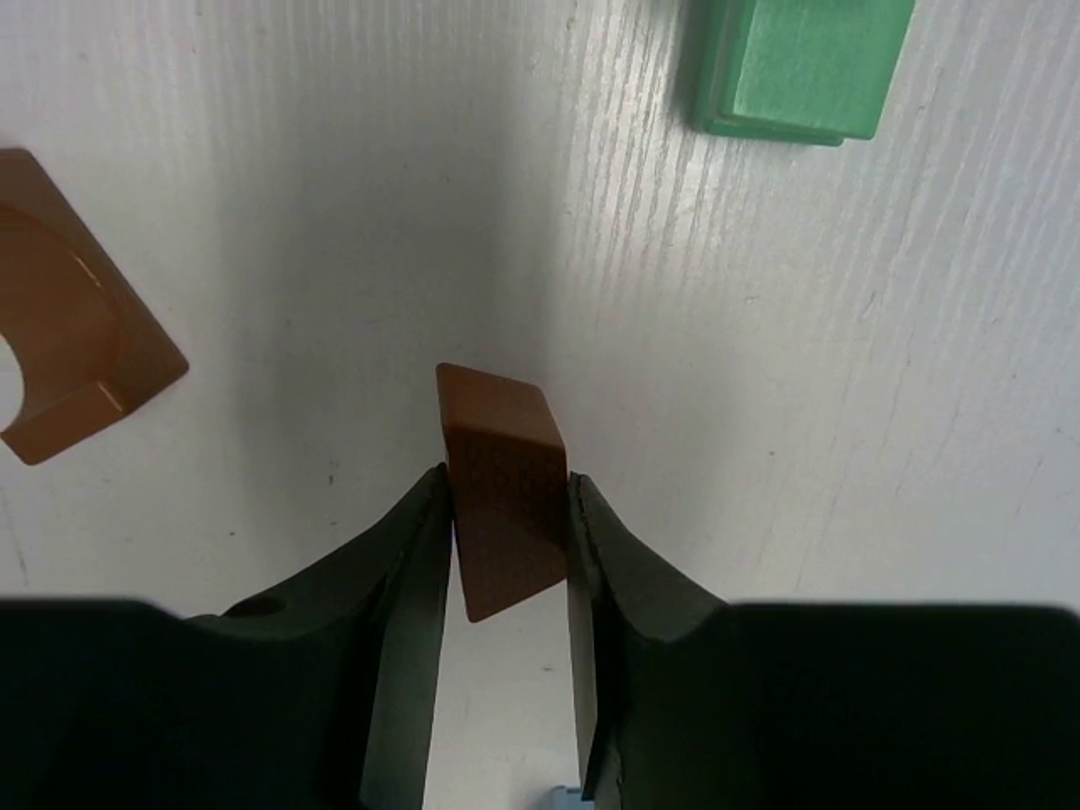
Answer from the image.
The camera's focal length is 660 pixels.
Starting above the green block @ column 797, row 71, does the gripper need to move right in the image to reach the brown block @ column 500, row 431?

no

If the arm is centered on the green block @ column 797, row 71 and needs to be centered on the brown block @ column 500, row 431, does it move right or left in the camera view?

left

